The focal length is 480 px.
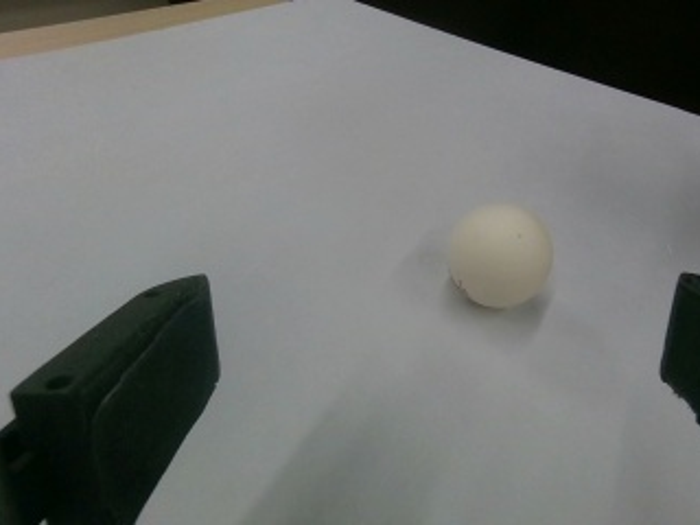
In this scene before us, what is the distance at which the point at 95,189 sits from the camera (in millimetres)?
219

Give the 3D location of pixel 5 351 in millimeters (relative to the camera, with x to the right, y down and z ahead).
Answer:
(-107, 28, 155)

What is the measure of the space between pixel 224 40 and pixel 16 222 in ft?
0.752

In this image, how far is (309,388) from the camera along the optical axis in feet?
0.502

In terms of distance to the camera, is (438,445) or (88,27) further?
(88,27)

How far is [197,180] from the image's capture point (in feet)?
0.755

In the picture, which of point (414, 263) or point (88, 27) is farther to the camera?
point (88, 27)

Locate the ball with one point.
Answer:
[499,254]

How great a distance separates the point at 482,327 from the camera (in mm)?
177

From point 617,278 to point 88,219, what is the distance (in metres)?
0.229

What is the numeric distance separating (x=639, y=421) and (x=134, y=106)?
29.0 cm

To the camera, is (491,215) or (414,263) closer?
(491,215)

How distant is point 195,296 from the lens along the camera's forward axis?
0.079m

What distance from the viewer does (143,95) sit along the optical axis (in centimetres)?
28.8

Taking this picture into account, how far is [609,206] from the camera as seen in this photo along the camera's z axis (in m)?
0.245

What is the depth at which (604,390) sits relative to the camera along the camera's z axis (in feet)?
0.524

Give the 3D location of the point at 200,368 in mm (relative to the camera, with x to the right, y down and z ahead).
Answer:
(-24, 17, 79)

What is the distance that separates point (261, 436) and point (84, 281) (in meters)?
0.092
